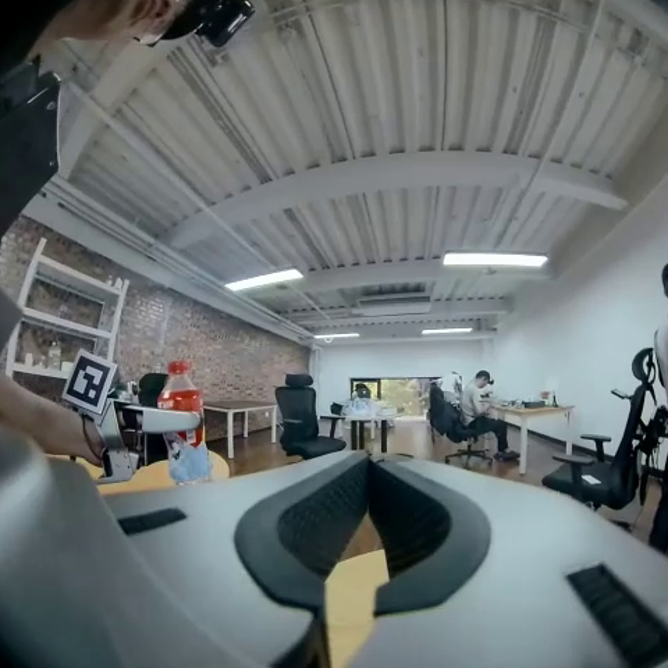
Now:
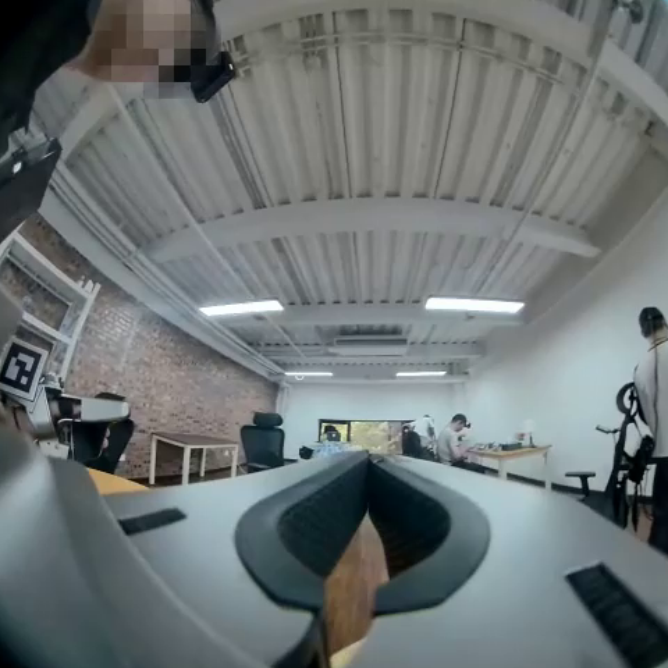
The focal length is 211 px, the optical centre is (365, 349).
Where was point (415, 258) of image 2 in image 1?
[430, 212]
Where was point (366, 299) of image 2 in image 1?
[385, 259]
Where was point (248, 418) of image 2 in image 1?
[283, 380]
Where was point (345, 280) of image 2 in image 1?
[362, 241]
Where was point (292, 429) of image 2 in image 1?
[326, 388]
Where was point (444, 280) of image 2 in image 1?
[464, 233]
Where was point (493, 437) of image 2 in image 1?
[516, 394]
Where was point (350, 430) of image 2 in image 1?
[380, 388]
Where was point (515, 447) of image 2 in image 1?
[538, 405]
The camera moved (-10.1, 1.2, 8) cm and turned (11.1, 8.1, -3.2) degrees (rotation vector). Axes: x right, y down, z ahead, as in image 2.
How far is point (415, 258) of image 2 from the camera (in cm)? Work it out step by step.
Match in image 1: (430, 212)
Lens distortion: too large to triangulate
Depth ≈ 232.2 cm
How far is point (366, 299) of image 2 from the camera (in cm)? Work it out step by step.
Match in image 1: (385, 259)
Lens distortion: small
With the camera's turn undone = (385, 259) rotated by (-11.1, -8.1, 3.2) degrees = (358, 305)
Disparity in x = 358 − 366 = -8 px, too small to triangulate
Depth ≈ 315.8 cm
